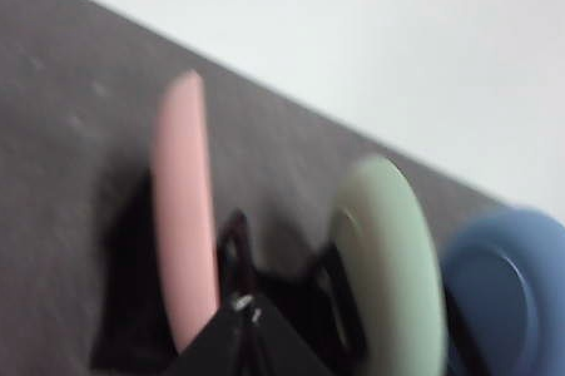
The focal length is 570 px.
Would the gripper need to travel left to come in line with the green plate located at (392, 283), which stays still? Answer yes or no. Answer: No.
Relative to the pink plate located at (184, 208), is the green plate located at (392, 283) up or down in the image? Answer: Down.
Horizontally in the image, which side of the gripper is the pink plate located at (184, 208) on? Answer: Left.
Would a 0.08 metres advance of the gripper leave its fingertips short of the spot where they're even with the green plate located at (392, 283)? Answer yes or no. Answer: Yes.
